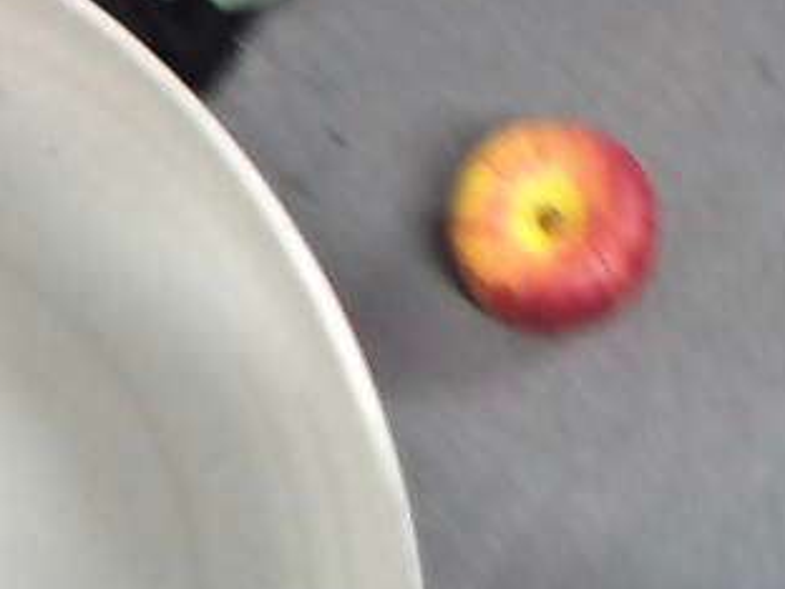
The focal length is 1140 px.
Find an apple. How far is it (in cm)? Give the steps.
Position in the image: (554, 205)
Opposite edges: (552, 122), (552, 330)
Span in the image = 330 - 122 = 208 px
Real span ~ 7.7 cm
Depth = focal length * real span / span in the image = 1140 * 7.7 / 208 = 42.2 cm
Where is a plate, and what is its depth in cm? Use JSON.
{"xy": [6, 494], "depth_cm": 18.2}
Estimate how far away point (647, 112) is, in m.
0.45
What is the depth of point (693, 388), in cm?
41.9
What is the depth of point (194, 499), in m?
0.17
